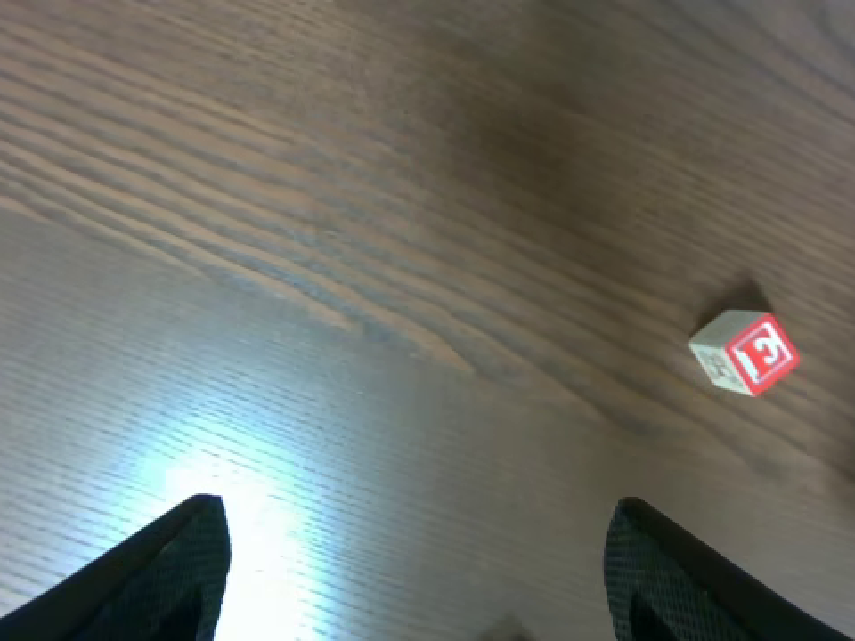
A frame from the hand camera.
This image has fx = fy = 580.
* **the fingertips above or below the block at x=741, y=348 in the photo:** below
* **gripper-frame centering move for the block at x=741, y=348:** 156 millimetres right, then 59 millimetres down
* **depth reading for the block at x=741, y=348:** 273 millimetres
